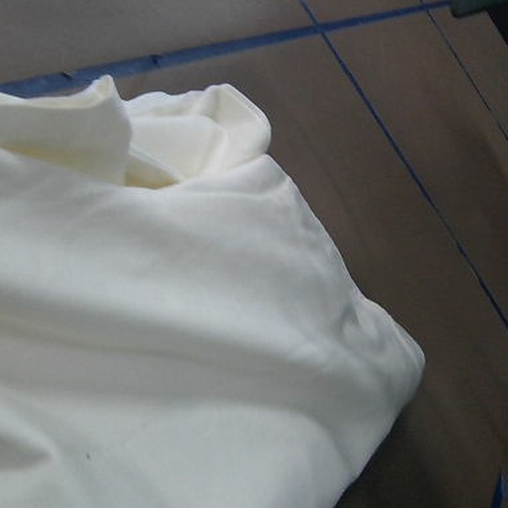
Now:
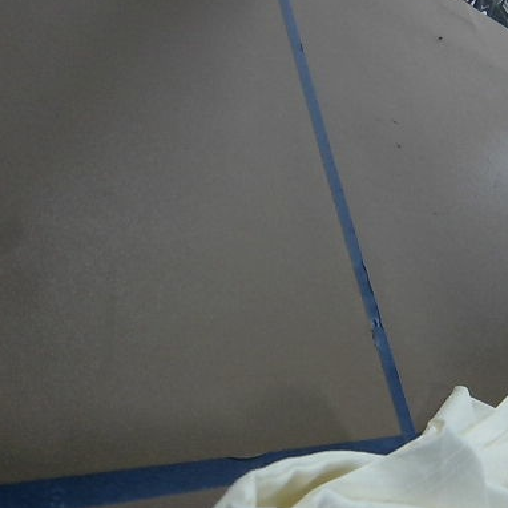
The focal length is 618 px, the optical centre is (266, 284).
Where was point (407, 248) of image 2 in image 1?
out of view
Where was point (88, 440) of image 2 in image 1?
out of view
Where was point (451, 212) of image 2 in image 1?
out of view
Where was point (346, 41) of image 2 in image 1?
out of view
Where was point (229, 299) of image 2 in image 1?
out of view
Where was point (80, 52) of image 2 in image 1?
out of view
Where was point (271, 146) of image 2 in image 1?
out of view
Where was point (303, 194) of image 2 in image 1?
out of view
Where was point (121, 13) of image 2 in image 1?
out of view
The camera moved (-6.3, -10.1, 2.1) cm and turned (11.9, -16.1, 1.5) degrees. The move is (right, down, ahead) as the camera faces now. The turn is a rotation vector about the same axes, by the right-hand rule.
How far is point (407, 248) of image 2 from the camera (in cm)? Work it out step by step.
In image 1: out of view, so can't triangulate
Estimated depth ≈ 35.5 cm
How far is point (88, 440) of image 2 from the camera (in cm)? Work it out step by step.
In image 1: out of view, so can't triangulate
Estimated depth ≈ 19.6 cm
